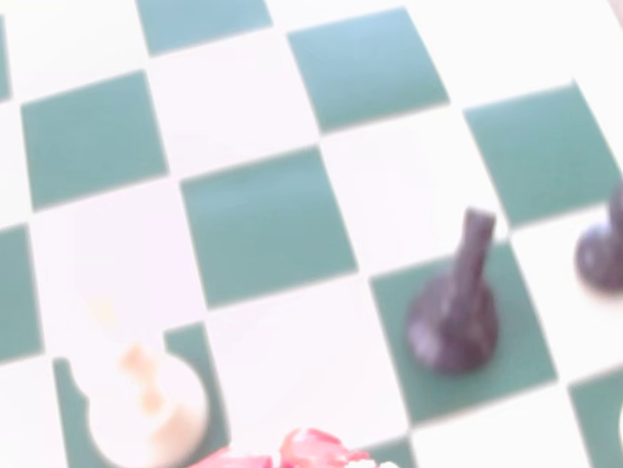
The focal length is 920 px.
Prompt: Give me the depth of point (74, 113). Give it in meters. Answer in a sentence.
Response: From the lens, point (74, 113) is about 0.228 m away.

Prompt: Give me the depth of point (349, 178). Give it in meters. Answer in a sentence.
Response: From the lens, point (349, 178) is about 0.214 m away.

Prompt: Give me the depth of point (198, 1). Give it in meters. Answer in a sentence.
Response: From the lens, point (198, 1) is about 0.244 m away.

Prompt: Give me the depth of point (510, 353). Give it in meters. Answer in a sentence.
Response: From the lens, point (510, 353) is about 0.191 m away.

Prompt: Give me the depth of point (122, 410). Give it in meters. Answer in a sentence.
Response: From the lens, point (122, 410) is about 0.171 m away.

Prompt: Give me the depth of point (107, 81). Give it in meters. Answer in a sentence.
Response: From the lens, point (107, 81) is about 0.232 m away.

